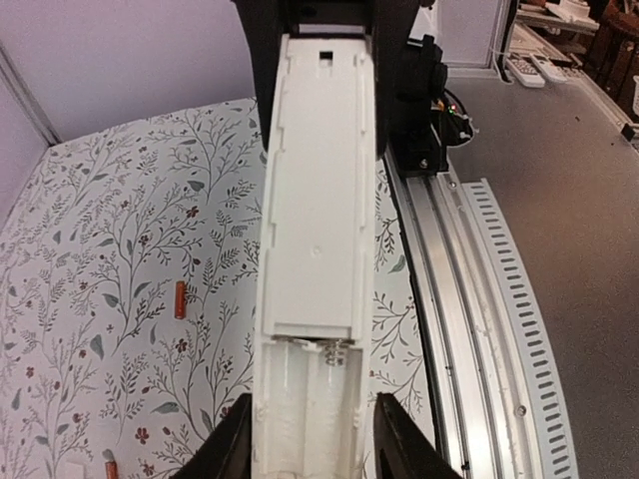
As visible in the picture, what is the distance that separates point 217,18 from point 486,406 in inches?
26.46

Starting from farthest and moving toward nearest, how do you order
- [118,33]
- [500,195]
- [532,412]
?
1. [118,33]
2. [500,195]
3. [532,412]

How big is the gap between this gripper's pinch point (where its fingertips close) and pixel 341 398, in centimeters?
1.8

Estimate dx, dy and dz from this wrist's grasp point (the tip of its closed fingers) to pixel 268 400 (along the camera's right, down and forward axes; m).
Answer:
(-0.013, -0.010, -0.013)

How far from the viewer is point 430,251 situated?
358mm

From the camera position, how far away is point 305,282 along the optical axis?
0.265ft

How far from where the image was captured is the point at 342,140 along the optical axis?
87mm

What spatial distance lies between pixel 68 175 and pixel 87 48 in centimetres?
25.5

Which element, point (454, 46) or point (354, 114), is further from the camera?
point (454, 46)

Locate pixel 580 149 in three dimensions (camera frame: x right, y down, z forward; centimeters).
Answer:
(43.5, -14.1, 43.4)

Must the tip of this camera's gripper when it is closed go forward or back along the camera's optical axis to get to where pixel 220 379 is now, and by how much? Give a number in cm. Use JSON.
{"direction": "forward", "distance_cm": 20.6}

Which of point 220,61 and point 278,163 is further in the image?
point 220,61

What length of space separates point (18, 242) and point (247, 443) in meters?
0.620

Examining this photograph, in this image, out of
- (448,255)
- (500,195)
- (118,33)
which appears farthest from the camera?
(118,33)

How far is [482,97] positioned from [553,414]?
508mm

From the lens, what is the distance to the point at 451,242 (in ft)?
1.184

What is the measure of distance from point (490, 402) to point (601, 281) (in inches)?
8.25

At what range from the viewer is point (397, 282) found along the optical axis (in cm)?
34.1

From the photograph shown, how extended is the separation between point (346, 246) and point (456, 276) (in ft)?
0.973

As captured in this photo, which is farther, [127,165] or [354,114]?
[127,165]

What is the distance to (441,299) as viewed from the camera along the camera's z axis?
325mm

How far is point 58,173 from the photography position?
0.534 metres

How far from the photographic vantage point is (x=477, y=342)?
29.3 centimetres

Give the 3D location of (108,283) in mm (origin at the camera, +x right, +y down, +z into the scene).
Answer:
(-263, 62, 374)

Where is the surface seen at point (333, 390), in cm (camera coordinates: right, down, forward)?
(0.4, 4.0, 8.0)

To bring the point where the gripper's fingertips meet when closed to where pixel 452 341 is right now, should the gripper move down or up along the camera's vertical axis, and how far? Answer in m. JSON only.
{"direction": "down", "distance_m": 0.050}

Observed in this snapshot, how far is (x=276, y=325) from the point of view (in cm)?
8.0
